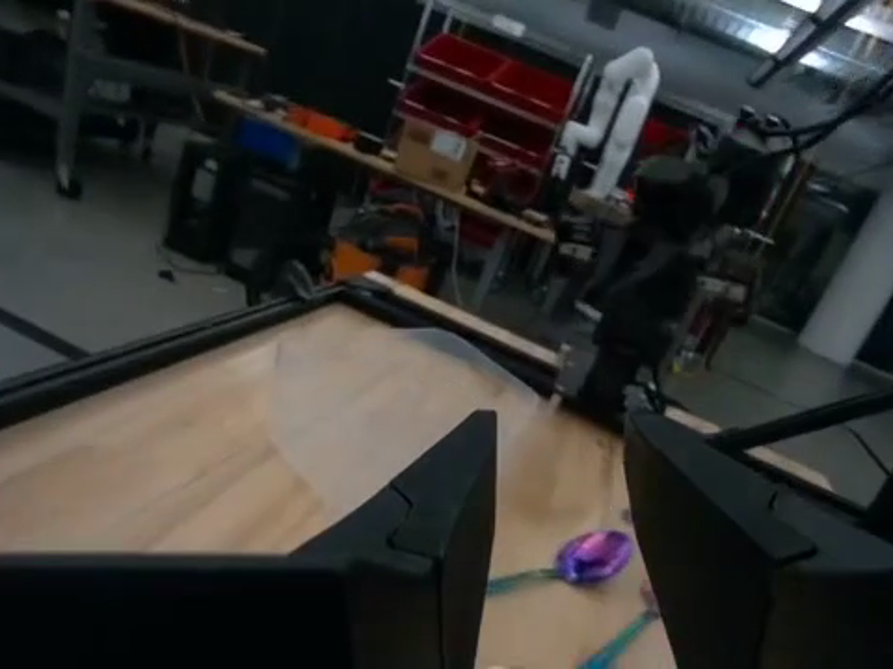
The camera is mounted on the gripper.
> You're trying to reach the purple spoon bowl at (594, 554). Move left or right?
Right
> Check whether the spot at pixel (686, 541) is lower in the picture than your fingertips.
Yes
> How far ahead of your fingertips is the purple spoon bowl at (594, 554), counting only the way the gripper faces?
11.0 in
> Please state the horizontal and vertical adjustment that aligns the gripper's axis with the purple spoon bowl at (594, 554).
Right 2.0 in, then down 10.0 in
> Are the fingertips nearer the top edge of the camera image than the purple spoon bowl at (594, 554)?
Yes
